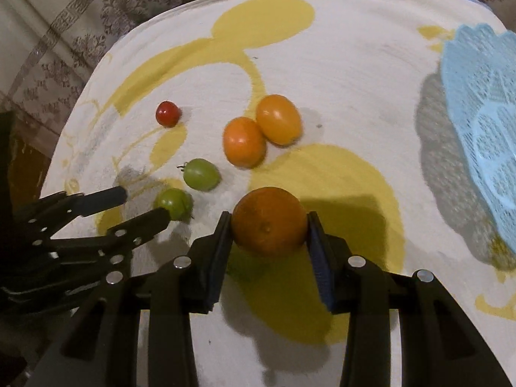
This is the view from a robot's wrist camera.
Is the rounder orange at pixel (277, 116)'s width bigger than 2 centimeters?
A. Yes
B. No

A. Yes

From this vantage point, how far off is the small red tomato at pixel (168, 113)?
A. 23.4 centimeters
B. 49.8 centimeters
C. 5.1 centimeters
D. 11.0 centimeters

A. 23.4 centimeters

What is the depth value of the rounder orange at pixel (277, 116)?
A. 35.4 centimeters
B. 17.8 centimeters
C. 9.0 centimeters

B. 17.8 centimeters

